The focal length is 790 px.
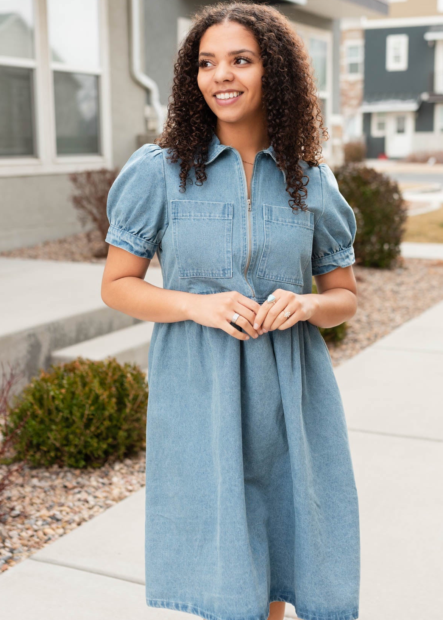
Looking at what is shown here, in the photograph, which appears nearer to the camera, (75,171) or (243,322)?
(243,322)

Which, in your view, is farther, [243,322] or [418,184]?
[418,184]

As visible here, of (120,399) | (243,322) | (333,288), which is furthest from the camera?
(120,399)

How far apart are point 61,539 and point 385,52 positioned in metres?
43.1

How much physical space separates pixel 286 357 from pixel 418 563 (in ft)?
5.03

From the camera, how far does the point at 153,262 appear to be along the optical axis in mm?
8850

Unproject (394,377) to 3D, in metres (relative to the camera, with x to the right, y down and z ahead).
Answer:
(1.21, 0.47, 5.51)

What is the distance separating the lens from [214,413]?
1837 millimetres

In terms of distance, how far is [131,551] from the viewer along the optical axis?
3106mm

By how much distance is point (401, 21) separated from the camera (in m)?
42.0

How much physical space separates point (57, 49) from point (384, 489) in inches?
294

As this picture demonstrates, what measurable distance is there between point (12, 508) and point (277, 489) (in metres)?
1.91

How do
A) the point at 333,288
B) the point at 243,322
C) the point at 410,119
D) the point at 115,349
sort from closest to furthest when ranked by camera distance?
the point at 243,322 < the point at 333,288 < the point at 115,349 < the point at 410,119

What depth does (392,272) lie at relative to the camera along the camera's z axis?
9.77 m

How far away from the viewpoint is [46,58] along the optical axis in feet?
30.1

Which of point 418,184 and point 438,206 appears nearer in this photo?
point 438,206

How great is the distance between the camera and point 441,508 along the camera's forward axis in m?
3.49

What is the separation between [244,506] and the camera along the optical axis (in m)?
1.79

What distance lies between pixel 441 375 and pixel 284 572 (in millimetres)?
3801

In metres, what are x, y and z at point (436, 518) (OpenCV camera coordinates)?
(0.93, 0.90, 3.39)

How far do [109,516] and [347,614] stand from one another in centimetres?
170

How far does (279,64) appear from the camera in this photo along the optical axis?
6.07 ft

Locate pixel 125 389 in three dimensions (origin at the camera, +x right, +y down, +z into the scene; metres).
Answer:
(-0.50, 0.42, 4.12)
